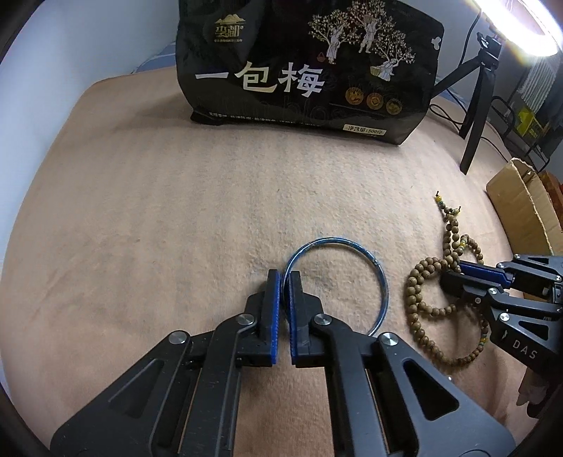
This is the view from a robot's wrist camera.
**What distance is point (238, 343) from the camera at?
A. 0.020 m
B. 0.070 m
C. 0.046 m
D. 0.030 m**
B

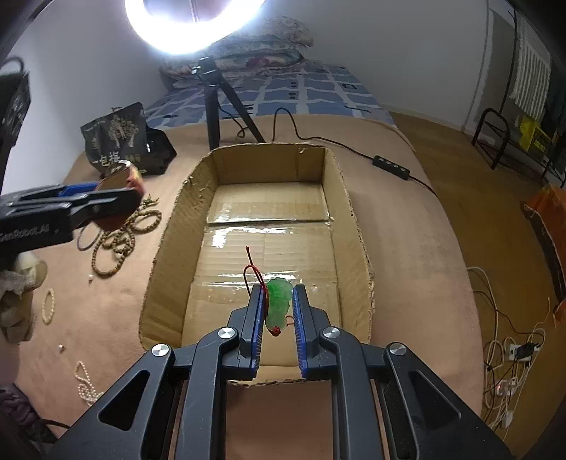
**What distance is point (143, 216) from the camera at?
A. 0.511 m
B. 0.299 m**
B

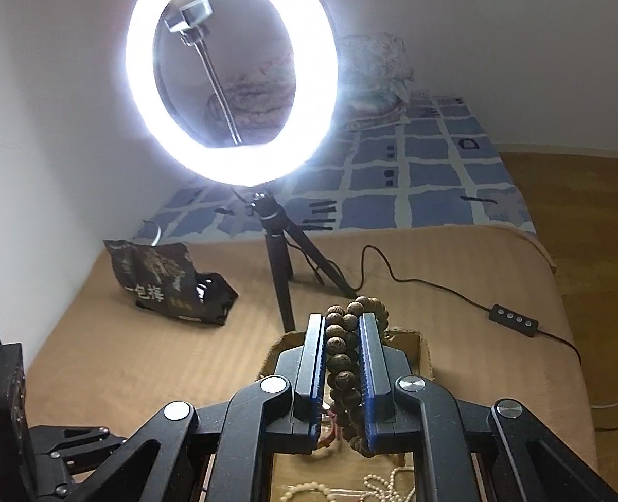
**What distance is point (376, 415) from the camera at?
A. 0.073 m
B. 0.024 m
C. 0.042 m**
A

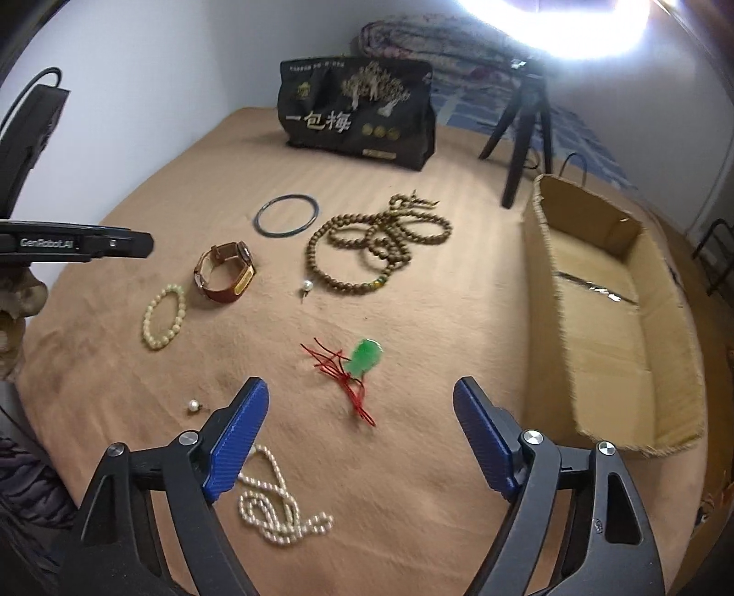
**What distance is point (482, 185) from the camera at?
A. 0.888 m
B. 0.535 m
C. 0.322 m**
C

